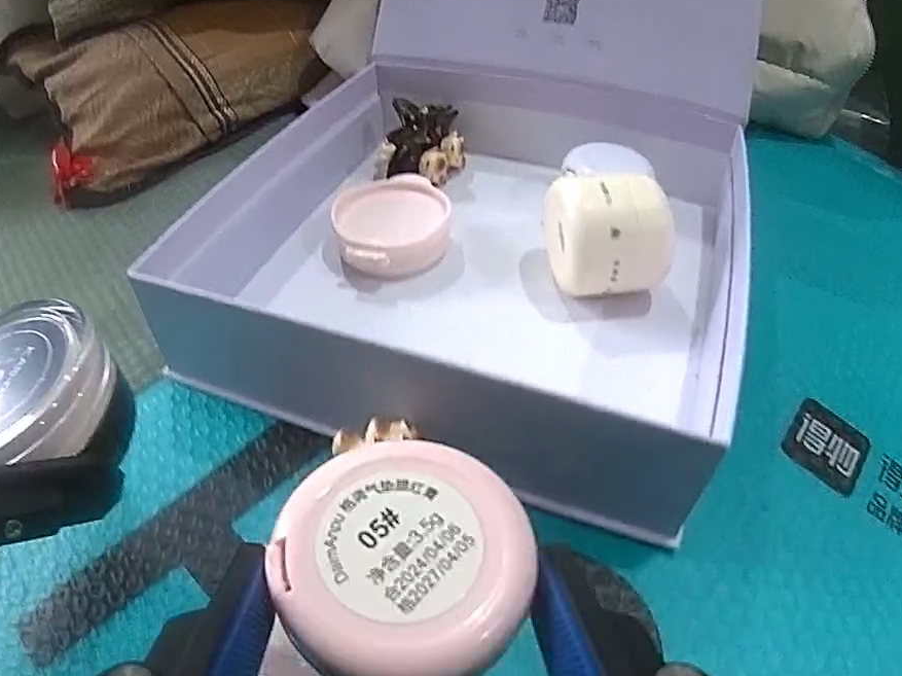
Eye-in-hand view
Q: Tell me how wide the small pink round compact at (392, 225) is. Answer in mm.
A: 56mm
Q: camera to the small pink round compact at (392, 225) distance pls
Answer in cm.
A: 29.1cm
